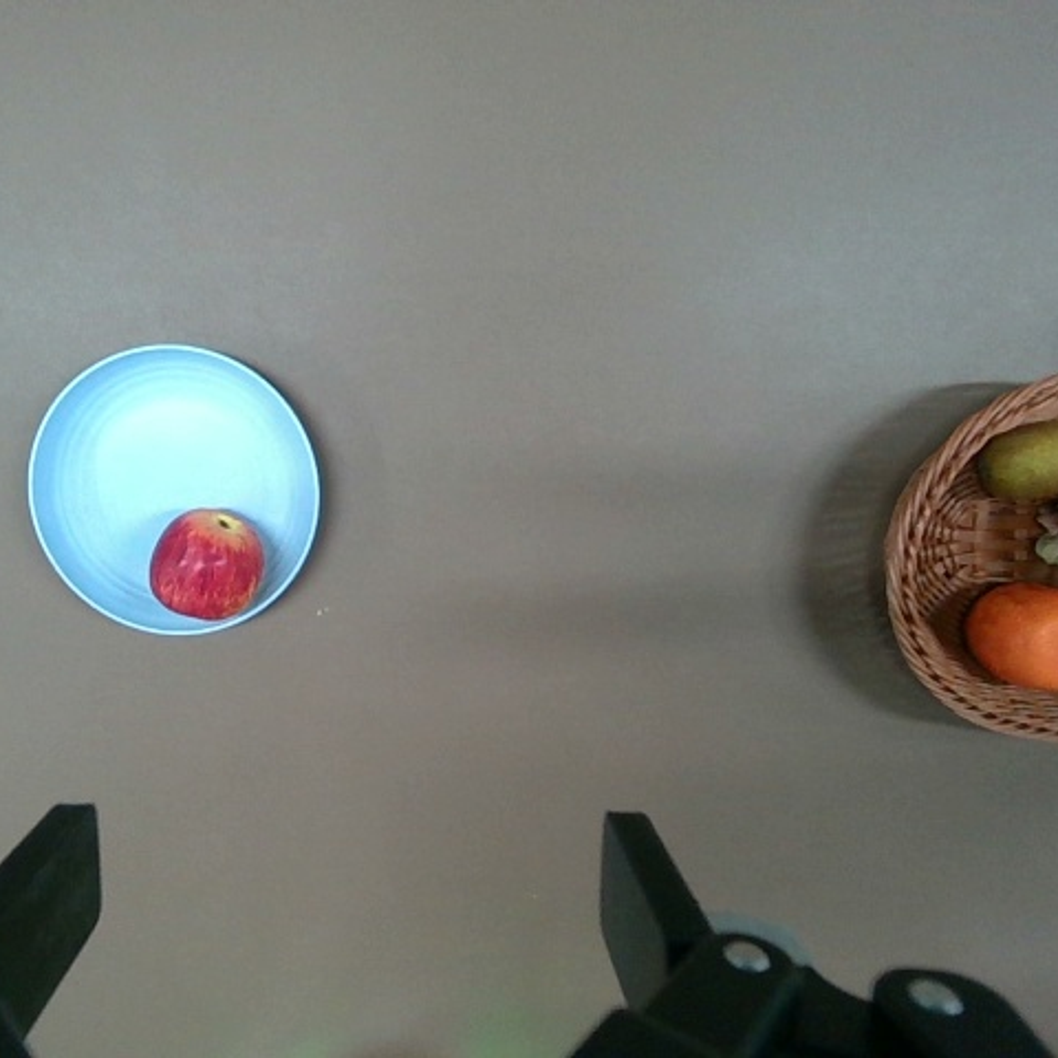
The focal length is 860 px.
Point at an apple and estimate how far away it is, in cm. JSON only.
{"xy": [206, 567], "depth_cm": 54.7}
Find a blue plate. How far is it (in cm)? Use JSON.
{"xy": [162, 430], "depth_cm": 59.0}
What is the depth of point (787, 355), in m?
0.586
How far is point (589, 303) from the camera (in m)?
0.580
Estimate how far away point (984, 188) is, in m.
0.567
